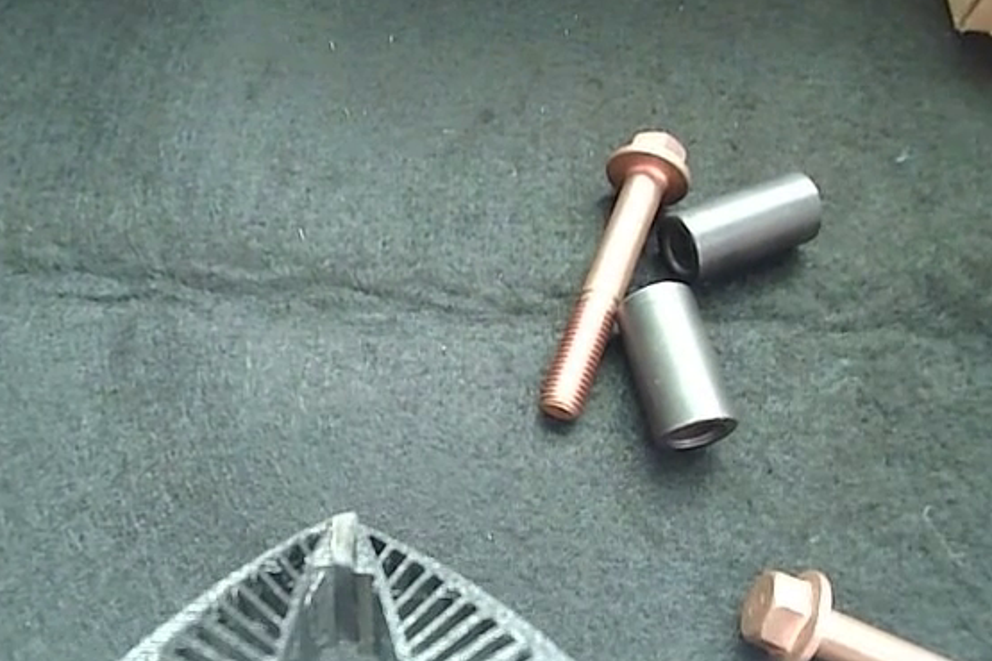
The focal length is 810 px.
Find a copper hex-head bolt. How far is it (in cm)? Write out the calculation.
Pixel: (649, 174)
Endpoints: (540, 401), (667, 134)
Size in the image = √((667 − 540)² + (401 − 134)²) = 296 px
Physical size ≈ 6.9 cm
Distance from the camera = focal length × physical size ÷ size in the image = 810 × 6.9 ÷ 296 = 18.9 cm
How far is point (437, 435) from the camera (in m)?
0.172
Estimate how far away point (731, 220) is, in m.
0.178
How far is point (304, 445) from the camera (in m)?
0.171
